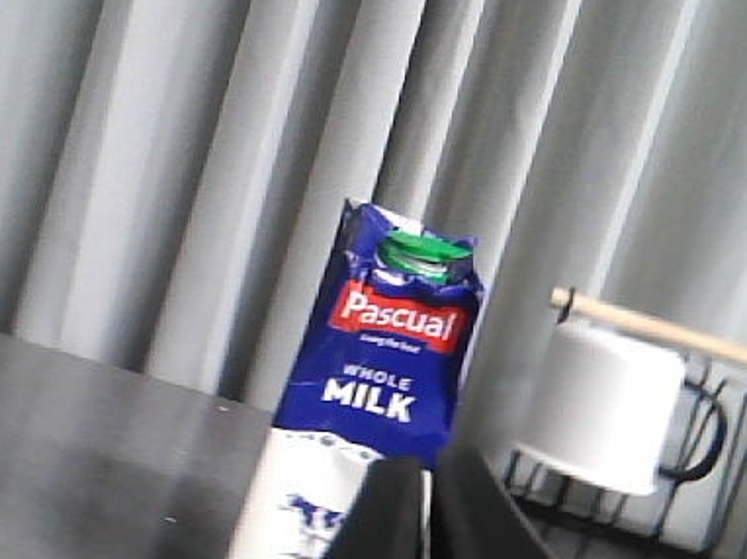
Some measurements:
If the robot grabbed at the view's centre and missed the plain white mug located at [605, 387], which way should the next attempt move, right or left?
=> right
Would turning the camera right reduce the error in centring the plain white mug?
=> yes
